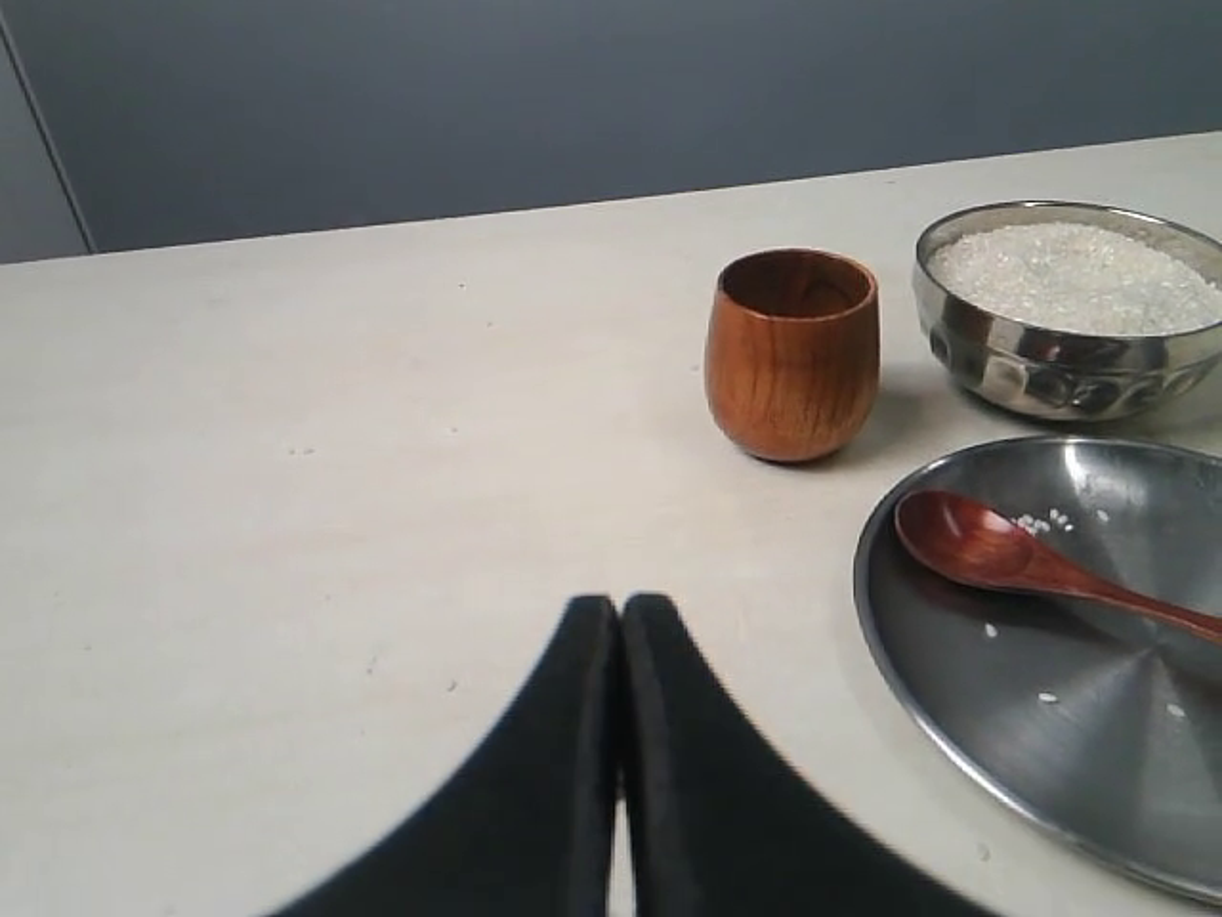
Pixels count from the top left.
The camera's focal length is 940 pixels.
Q: Relative to the steel plate near (1079, 707), is the camera's pointing error a leftward one?
A: yes
Q: A vertical line starts at the photo's centre and slides sideways. To reach a side edge without ever crossing the small shiny steel bowl near (1045, 373), which way should it slide, right or left?
A: left
Q: A crop window starts centred on the image; to bring it closer to the small shiny steel bowl near (1045, 373), should it slide left or right?
A: right
Q: Does the part of the steel plate near (1079, 707) lie within pixel columns width / 2 to width?
A: yes
